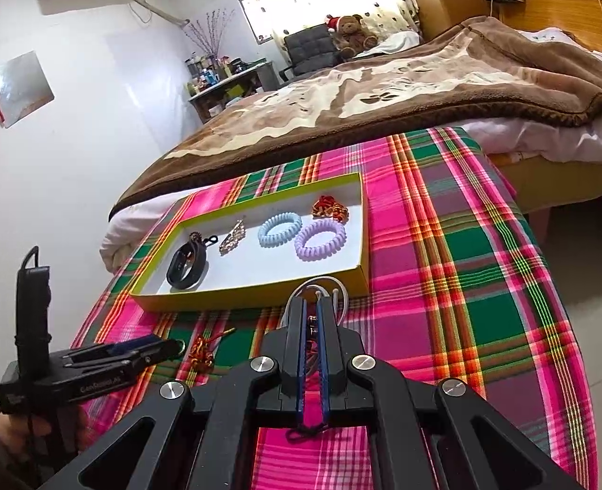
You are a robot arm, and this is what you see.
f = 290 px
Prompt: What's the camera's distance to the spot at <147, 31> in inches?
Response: 67.4 in

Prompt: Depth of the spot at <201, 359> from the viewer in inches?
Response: 9.0 in

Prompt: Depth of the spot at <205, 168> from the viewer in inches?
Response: 27.9 in

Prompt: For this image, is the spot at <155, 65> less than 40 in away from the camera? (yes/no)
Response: No

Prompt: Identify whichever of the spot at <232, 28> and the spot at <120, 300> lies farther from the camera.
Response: The spot at <232, 28>

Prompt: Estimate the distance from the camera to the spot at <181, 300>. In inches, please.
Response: 10.8 in

